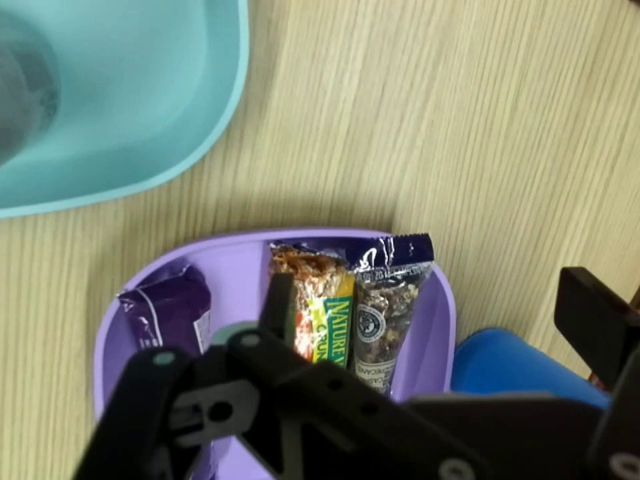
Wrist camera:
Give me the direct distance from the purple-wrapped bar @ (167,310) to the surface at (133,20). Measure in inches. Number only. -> 5.0
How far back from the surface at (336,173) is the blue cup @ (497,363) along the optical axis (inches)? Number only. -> 1.5
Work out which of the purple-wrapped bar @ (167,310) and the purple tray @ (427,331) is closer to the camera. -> purple-wrapped bar
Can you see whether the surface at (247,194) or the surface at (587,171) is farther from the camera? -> surface at (587,171)
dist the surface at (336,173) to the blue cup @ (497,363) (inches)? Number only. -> 6.1
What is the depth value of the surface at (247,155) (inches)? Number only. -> 9.5
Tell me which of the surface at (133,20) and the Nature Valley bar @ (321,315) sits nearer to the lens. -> surface at (133,20)
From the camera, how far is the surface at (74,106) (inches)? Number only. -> 8.5
